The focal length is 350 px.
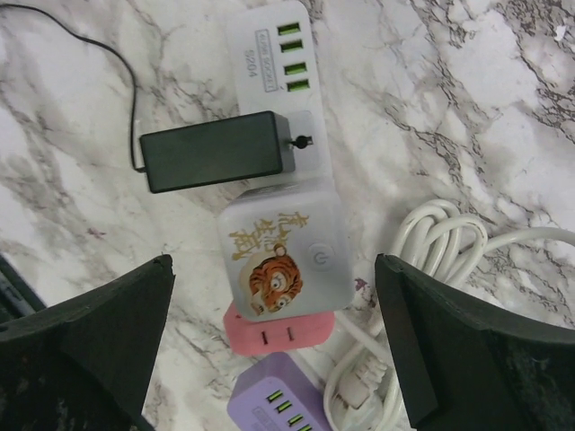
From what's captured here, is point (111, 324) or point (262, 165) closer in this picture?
point (111, 324)

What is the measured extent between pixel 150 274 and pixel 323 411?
187mm

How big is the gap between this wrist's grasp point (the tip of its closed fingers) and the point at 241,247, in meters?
0.019

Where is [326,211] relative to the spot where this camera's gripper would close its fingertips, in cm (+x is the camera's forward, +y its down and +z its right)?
(0.1, -2.2, 2.1)

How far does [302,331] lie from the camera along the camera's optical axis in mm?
167

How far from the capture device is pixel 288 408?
0.236m

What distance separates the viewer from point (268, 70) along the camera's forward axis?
0.757 feet

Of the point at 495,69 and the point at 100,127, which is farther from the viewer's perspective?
the point at 100,127

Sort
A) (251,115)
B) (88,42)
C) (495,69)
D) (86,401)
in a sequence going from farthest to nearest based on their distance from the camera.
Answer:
(88,42), (495,69), (251,115), (86,401)

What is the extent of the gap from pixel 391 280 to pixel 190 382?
218 mm

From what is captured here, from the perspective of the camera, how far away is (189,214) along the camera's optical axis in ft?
0.831

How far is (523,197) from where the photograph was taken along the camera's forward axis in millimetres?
226

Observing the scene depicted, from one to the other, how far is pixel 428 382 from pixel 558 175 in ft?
0.647

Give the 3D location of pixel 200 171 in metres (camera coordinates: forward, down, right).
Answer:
(0.172, -0.023, -0.044)

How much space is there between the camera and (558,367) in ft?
0.162

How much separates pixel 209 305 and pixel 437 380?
0.201 m

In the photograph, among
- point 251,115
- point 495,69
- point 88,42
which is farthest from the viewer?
point 88,42

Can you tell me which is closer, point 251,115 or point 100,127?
point 251,115

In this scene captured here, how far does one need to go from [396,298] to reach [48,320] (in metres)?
0.102

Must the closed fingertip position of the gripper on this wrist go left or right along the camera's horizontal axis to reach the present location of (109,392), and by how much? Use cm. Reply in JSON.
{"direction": "left", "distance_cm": 4.4}

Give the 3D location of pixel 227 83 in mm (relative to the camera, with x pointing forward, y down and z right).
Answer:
(235, -90, -42)

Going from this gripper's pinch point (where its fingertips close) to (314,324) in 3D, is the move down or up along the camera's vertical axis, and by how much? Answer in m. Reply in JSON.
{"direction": "down", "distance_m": 0.031}

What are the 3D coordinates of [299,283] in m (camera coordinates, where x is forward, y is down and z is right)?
(0.157, 0.029, 0.004)

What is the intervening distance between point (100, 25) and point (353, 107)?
0.182 meters

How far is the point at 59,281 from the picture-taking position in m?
0.275

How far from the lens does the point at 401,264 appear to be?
0.126 meters

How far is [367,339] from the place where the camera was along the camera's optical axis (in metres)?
0.231
